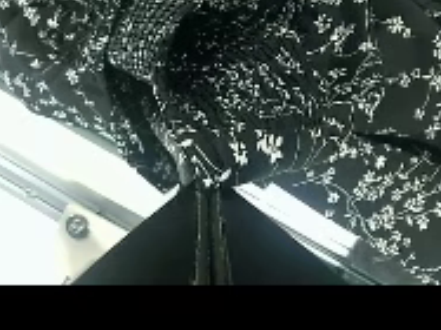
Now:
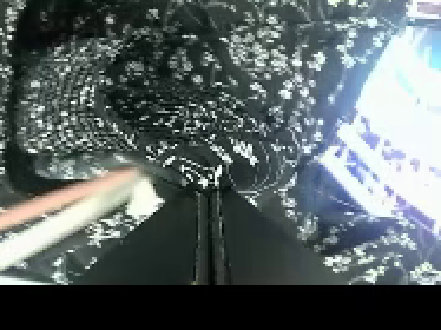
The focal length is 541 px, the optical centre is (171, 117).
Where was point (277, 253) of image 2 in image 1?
on the gripper
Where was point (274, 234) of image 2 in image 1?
on the gripper
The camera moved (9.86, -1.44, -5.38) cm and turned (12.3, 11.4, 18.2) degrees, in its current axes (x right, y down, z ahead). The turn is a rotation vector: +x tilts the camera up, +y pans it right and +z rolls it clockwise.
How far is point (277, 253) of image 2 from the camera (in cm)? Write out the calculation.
In image 1: it moves with the camera, so can't triangulate
Depth by eye ≈ 11.3 cm
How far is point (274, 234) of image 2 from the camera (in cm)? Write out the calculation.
In image 1: it moves with the camera, so can't triangulate
Depth by eye ≈ 12.4 cm
